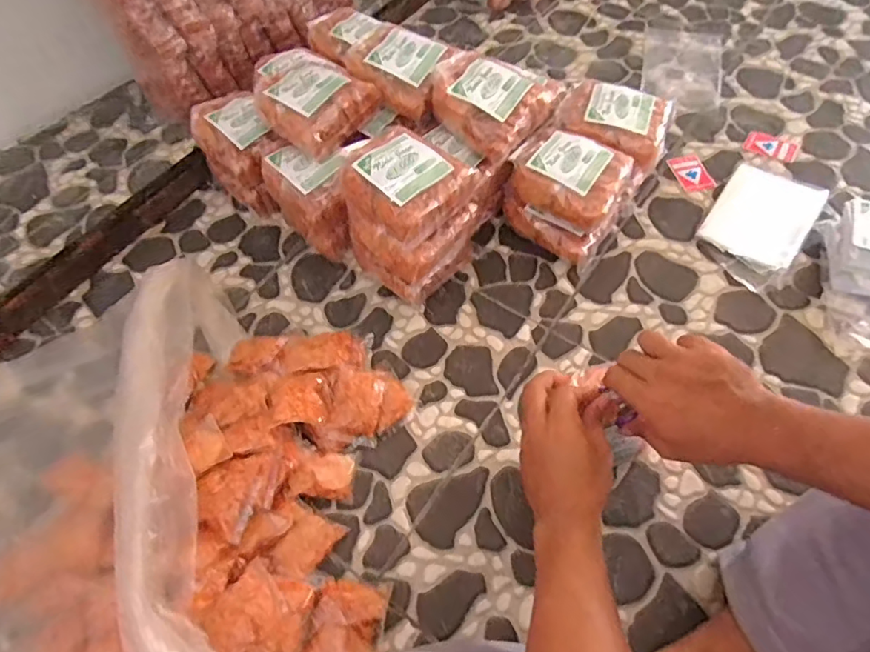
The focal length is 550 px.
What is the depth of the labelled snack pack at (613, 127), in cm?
84.6
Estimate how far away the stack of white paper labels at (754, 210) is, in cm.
85.3
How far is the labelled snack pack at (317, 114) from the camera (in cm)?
81.5
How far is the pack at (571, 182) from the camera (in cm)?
79.6
